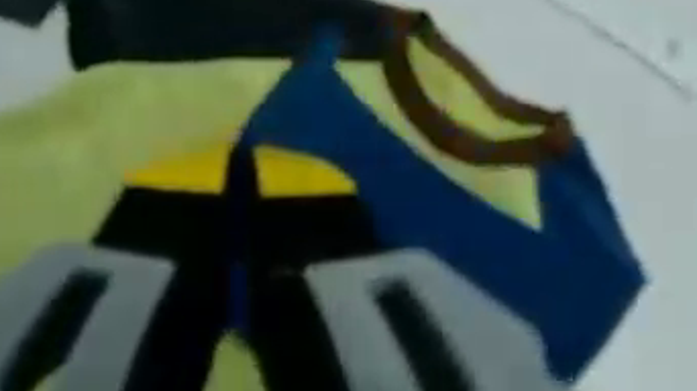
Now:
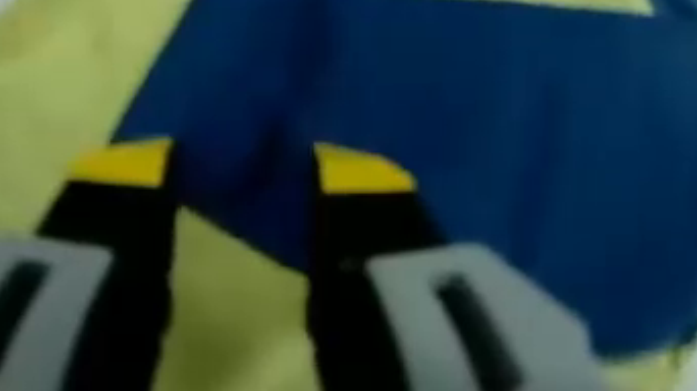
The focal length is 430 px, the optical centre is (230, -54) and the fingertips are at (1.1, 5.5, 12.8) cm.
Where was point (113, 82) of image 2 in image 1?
[98, 191]
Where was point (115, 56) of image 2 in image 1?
[106, 172]
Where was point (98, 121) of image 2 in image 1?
[84, 216]
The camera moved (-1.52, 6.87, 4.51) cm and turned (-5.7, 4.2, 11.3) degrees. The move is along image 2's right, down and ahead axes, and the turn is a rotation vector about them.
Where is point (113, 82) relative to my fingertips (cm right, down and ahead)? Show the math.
Same point in image 1: (98, 191)
Lens distortion: too large to triangulate
Estimated depth ≈ 15.1 cm
Right of the camera ≈ -4.4 cm
Down from the camera ≈ 5.1 cm
Offset = (right, down, depth) - fingertips = (-4.4, 5.1, 15.1) - (1.1, 5.5, 12.8) = (-5.5, -0.4, 2.3) cm
Between the fingers? no
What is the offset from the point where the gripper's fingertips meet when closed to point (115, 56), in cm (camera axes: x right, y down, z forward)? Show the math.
Same point in image 1: (106, 172)
Lens distortion: too large to triangulate
Estimated depth ≈ 15.8 cm
Right of the camera ≈ -4.4 cm
Down from the camera ≈ 4.3 cm
Offset = (right, down, depth) - fingertips = (-4.4, 4.3, 15.8) - (1.1, 5.5, 12.8) = (-5.5, -1.2, 3.0) cm
Between the fingers? no
